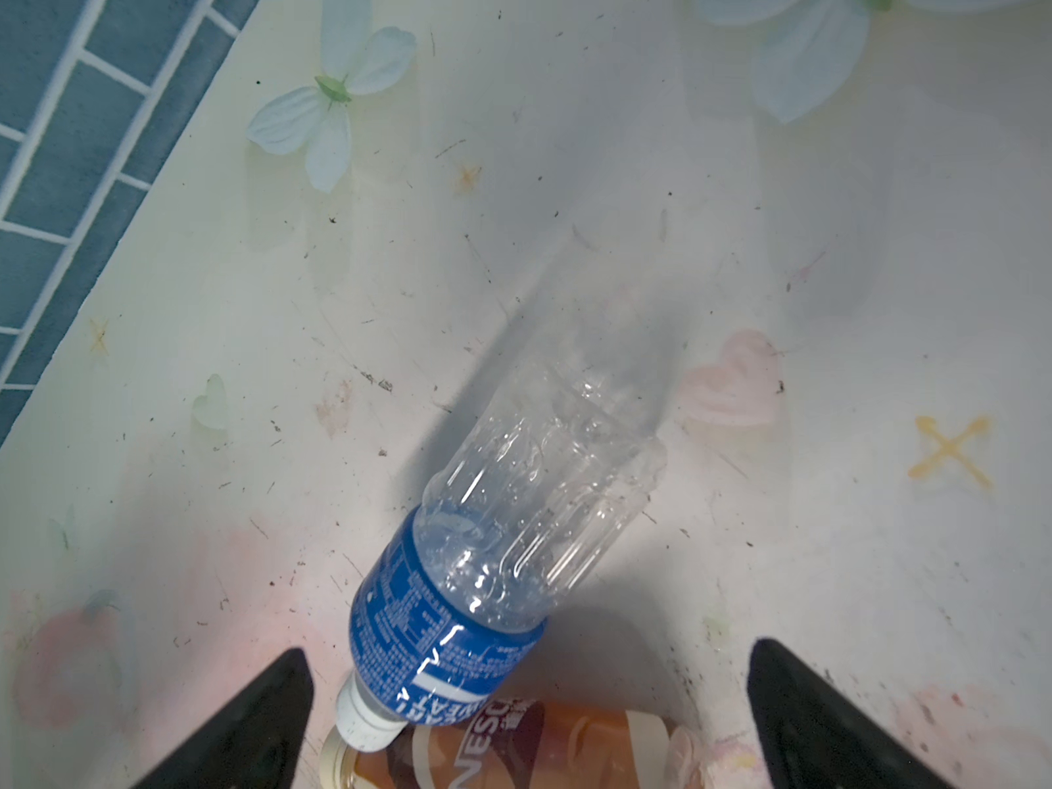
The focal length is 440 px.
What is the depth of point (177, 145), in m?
0.30
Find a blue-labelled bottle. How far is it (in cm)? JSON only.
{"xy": [420, 661], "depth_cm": 14.4}
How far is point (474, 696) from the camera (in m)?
0.15
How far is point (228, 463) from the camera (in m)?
0.27
